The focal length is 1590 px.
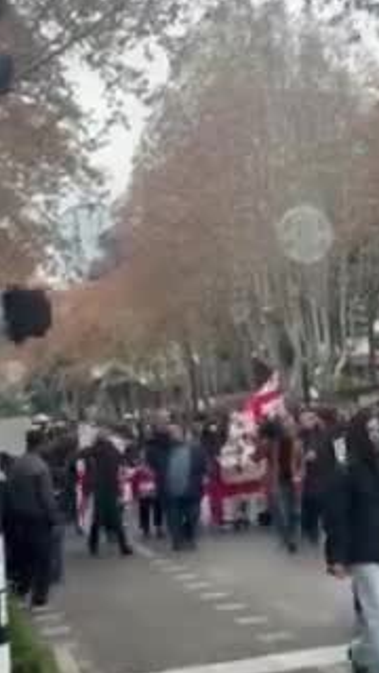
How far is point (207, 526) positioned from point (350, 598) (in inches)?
437

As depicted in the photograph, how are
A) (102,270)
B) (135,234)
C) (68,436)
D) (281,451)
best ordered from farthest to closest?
(102,270) → (135,234) → (68,436) → (281,451)

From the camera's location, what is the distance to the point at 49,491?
1473 cm

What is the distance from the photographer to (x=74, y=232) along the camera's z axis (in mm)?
36867

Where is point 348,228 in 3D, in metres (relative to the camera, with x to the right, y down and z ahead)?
(4.32, -2.94, 43.39)

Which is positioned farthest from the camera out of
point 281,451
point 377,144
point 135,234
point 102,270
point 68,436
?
point 102,270

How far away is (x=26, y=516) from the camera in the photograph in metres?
14.2

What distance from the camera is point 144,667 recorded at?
11.0 metres

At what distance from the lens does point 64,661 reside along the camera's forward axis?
10.8 metres

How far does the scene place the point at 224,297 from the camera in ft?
173

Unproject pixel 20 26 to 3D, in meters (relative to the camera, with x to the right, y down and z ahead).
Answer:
(-1.93, -3.53, 18.49)

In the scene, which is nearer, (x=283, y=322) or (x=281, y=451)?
(x=281, y=451)

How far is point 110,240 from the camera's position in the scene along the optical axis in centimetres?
5696

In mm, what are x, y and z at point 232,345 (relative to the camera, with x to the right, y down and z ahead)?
(1705, 376, 62822)

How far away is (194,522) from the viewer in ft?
71.7

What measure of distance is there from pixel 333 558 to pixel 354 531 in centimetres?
20

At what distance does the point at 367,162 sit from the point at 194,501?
2349 cm

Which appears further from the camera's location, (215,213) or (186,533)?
(215,213)

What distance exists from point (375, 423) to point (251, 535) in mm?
13007

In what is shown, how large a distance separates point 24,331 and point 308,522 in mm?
14645

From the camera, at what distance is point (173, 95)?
144 ft

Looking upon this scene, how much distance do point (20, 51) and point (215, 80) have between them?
83.6 feet
